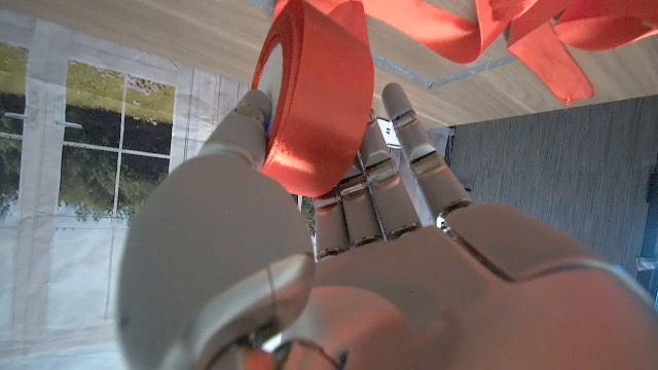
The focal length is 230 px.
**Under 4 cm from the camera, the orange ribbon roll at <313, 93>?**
No

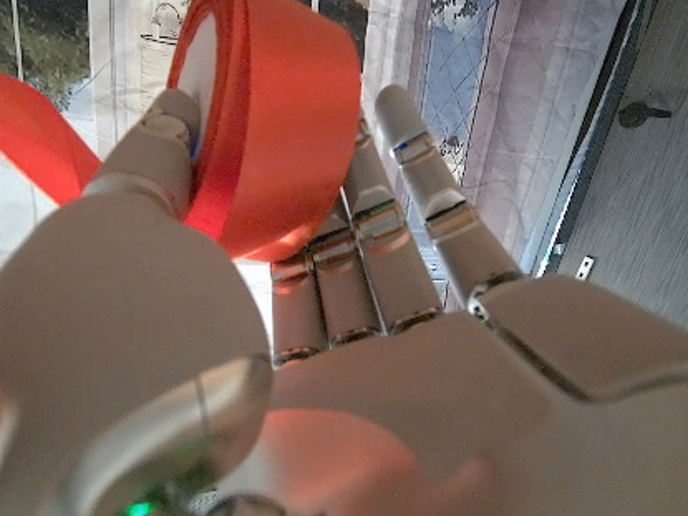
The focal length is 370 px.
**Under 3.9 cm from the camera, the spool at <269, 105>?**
No

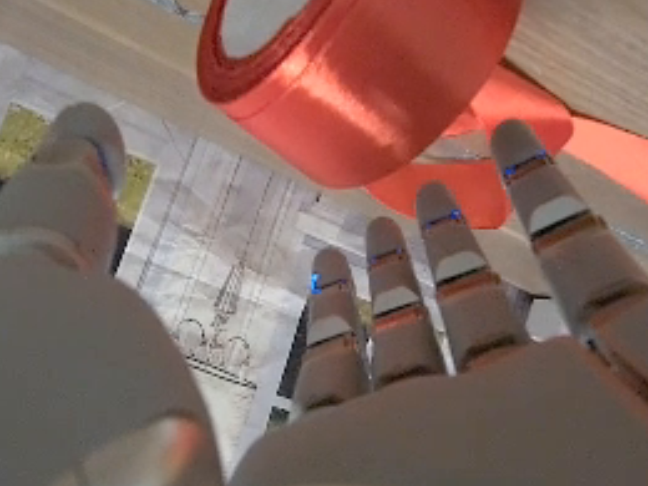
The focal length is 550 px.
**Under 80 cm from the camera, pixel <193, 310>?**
Yes

